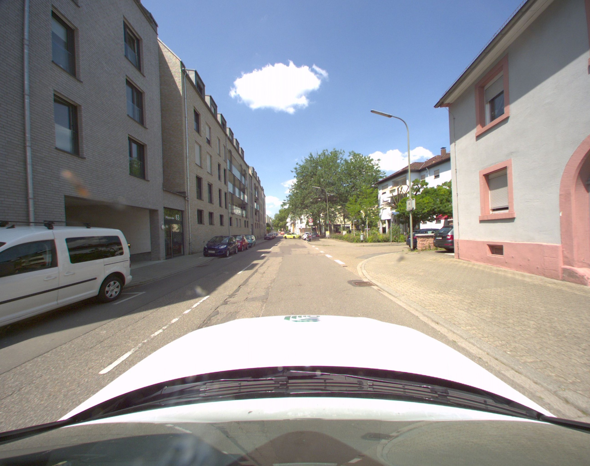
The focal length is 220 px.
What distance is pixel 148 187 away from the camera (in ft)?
40.2

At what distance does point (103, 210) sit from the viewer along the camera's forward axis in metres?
13.0

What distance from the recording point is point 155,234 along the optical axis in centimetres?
1312

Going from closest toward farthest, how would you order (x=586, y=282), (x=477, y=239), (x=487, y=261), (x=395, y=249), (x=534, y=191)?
(x=586, y=282)
(x=534, y=191)
(x=487, y=261)
(x=477, y=239)
(x=395, y=249)

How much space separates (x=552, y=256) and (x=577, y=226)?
827 millimetres

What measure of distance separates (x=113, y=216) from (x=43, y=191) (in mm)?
6652

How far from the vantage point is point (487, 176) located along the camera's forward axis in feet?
25.3

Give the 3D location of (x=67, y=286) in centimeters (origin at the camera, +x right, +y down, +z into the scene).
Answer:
(-465, 109, 443)

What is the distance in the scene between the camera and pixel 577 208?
5.03 m

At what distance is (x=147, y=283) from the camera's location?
743 cm

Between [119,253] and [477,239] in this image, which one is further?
[477,239]

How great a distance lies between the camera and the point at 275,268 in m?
9.22

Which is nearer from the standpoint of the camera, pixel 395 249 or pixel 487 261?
pixel 487 261

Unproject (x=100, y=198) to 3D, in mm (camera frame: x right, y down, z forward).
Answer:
(-8216, -1337, 9142)

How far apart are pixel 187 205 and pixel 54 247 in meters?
13.3

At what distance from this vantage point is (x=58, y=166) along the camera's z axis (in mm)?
7523

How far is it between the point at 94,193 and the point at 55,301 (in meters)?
6.46

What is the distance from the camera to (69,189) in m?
7.89

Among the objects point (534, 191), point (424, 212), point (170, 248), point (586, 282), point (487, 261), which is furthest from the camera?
point (424, 212)

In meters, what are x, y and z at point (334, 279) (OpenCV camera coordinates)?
(1.14, 1.50, 7.03)

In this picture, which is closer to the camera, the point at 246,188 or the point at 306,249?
the point at 306,249

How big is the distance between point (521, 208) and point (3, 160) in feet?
47.8

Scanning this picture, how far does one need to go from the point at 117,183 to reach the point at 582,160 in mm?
15432
